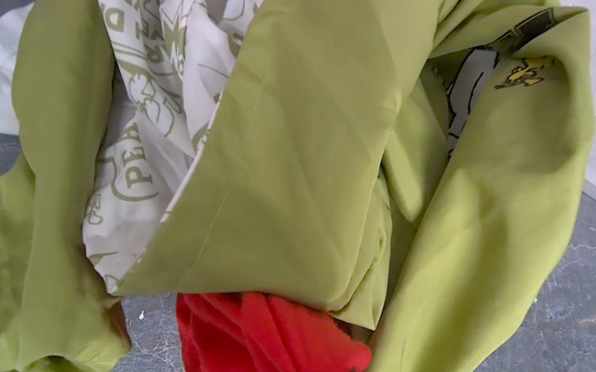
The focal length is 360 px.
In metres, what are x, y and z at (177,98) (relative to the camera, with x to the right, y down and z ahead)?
(-0.053, -0.037, 0.171)

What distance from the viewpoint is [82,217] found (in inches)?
6.54

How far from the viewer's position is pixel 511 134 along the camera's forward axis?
181 mm

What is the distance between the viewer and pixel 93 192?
171 mm

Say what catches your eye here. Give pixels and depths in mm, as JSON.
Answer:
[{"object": "white printed cloth", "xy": [162, 23], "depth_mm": 176}]

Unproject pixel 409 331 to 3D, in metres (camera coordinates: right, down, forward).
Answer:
(0.058, 0.070, 0.183)

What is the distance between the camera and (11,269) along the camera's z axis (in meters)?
0.179

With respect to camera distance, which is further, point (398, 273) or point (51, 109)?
point (398, 273)

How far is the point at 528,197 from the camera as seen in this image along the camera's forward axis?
167 millimetres

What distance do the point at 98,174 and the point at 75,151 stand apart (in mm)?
13

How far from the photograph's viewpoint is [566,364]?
0.376 meters

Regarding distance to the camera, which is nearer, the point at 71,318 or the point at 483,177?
the point at 71,318

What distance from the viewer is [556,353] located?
373mm

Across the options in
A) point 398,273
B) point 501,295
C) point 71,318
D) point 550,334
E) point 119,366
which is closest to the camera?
point 71,318

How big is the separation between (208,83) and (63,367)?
0.129 m

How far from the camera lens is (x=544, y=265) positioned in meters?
0.166

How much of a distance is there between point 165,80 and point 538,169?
0.599 feet

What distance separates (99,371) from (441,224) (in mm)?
170
